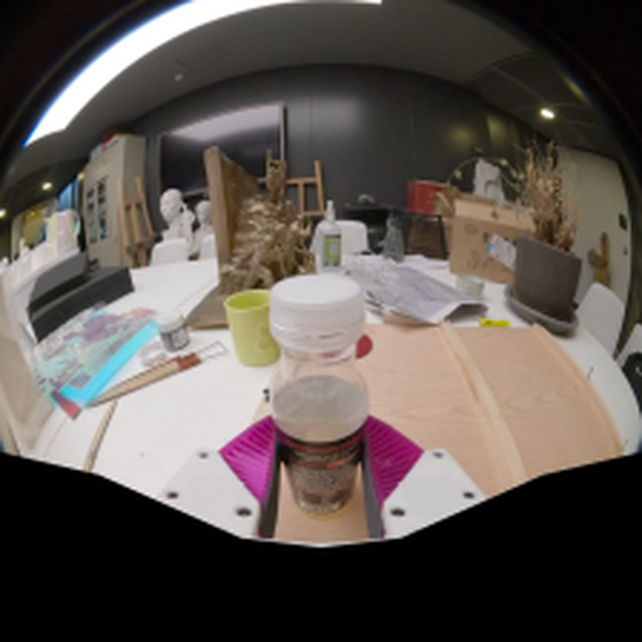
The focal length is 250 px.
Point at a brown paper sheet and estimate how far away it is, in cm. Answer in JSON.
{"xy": [502, 388], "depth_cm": 28.6}
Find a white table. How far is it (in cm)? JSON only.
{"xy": [173, 402], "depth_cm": 28.8}
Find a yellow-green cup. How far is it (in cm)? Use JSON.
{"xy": [256, 328], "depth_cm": 33.9}
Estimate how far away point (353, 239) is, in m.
1.691
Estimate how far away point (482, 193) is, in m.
1.734
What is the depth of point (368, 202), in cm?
189.6
